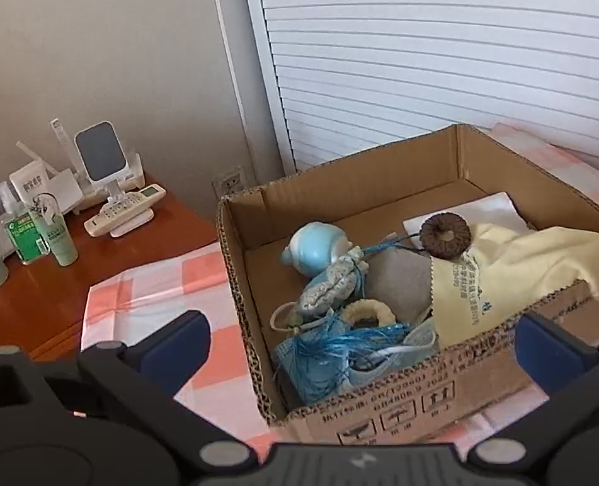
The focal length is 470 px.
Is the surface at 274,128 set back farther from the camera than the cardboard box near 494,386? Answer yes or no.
yes

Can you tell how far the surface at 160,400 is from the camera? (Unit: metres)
0.076 m

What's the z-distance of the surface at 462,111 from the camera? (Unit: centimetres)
61.9 cm

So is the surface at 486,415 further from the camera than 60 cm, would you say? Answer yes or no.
no

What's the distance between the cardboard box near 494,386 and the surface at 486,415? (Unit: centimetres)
2.5 cm

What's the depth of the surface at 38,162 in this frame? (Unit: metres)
0.555 m

